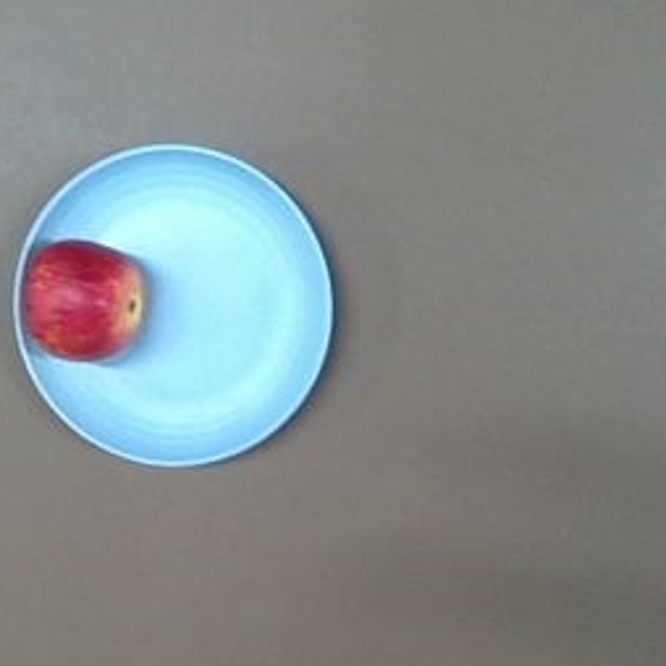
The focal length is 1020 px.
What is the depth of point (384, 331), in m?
0.65
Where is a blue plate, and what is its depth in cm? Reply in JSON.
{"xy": [224, 318], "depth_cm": 65.1}
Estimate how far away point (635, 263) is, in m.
0.63
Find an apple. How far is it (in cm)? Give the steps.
Position in the image: (85, 300)
Edge pixels: (22, 301), (145, 301)
Size in the image = 145 - 22 = 123 px
Physical size ≈ 7.3 cm
Depth = focal length × physical size / size in the image = 1020 × 7.3 / 123 = 60.5 cm
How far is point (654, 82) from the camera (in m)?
0.62
